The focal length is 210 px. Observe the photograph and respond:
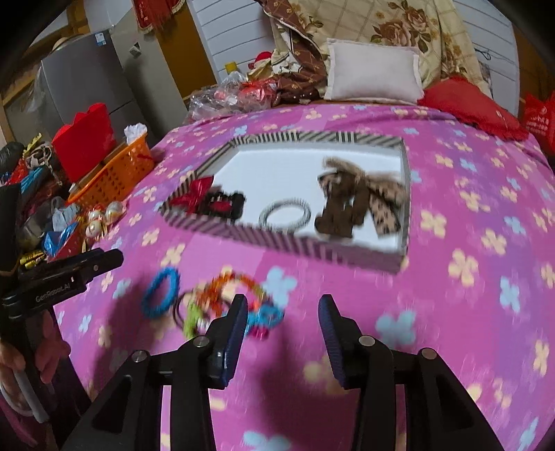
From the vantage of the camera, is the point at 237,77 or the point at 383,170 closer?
the point at 383,170

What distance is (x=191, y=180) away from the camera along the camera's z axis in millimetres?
334

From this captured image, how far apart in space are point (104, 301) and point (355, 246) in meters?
0.36

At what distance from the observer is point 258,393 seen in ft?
0.46

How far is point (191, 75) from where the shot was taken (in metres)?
0.96

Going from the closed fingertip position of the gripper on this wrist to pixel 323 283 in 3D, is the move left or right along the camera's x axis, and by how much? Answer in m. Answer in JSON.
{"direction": "right", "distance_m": 0.040}

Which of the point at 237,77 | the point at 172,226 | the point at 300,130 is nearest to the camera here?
the point at 172,226

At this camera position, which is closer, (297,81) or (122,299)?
(122,299)

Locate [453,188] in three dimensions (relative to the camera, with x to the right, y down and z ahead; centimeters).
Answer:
(25.0, -8.3, 22.2)

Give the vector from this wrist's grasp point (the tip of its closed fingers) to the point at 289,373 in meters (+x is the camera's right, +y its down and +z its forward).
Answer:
(0.007, 0.063, 0.017)

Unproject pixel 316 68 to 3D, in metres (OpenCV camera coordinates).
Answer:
(0.157, -0.750, 0.662)

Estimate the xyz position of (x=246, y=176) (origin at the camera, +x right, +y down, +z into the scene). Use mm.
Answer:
(-55, -119, 344)

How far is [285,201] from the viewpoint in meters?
0.28

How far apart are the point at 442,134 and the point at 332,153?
29.2 centimetres

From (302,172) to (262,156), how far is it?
0.11 meters

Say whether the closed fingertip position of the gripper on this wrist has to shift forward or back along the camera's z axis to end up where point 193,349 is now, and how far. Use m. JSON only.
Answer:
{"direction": "back", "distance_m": 0.058}

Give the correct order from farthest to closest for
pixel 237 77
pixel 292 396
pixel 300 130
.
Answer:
pixel 237 77
pixel 300 130
pixel 292 396

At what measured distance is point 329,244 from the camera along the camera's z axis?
0.586ft

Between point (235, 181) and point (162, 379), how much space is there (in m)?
0.33

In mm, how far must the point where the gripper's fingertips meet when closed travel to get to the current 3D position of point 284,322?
55

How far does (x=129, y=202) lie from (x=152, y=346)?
0.40 m

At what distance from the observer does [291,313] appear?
180 millimetres

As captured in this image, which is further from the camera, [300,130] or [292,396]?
[300,130]

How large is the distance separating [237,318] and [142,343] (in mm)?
182

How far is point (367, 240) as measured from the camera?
0.673 feet

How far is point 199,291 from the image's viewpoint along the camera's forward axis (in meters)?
0.21

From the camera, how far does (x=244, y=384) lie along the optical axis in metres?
0.15
